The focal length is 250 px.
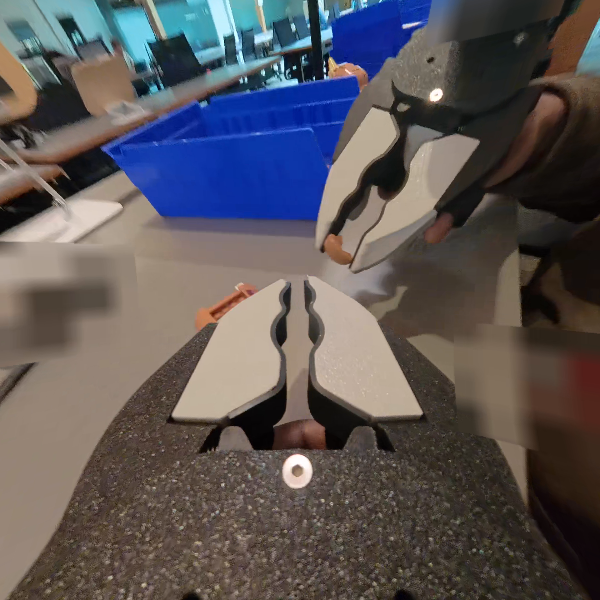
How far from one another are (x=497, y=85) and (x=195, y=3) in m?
7.69

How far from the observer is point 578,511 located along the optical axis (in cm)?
11.6

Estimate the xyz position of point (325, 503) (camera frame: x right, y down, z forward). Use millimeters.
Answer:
(5, 37, 45)

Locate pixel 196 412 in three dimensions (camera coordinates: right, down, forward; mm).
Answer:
(-27, 29, 65)

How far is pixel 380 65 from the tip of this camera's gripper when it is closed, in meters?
0.80

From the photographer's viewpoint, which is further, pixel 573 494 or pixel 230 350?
pixel 573 494

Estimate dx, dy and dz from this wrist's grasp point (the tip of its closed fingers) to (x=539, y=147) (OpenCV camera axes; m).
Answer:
(0.158, -0.090, 0.021)

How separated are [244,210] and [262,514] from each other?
0.33m

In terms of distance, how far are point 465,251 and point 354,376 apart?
22.3 cm

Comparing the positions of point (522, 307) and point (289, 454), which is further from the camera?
point (522, 307)

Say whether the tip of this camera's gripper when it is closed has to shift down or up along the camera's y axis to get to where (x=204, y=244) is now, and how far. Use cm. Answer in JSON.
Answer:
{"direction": "up", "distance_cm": 6.1}

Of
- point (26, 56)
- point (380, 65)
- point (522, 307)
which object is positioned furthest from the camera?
point (26, 56)

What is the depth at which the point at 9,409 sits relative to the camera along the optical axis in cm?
20.4

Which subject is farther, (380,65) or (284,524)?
(380,65)

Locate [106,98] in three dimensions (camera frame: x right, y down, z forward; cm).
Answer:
(-117.9, -122.8, 153.3)

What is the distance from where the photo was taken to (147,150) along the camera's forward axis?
29.5 cm

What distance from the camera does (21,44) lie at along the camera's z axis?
14.495ft

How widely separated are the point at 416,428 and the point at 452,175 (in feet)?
0.44

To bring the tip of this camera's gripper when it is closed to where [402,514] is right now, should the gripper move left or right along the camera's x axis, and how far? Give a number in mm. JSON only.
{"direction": "right", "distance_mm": 19}

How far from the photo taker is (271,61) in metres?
2.55

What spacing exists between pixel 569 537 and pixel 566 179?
22.1 centimetres

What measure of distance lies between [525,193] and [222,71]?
3.46m

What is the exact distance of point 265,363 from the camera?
0.256 ft

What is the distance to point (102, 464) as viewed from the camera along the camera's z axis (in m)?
0.05

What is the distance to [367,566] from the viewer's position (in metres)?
0.04

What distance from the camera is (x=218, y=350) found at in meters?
0.08

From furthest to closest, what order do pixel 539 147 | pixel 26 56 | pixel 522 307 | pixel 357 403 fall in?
pixel 26 56, pixel 522 307, pixel 539 147, pixel 357 403
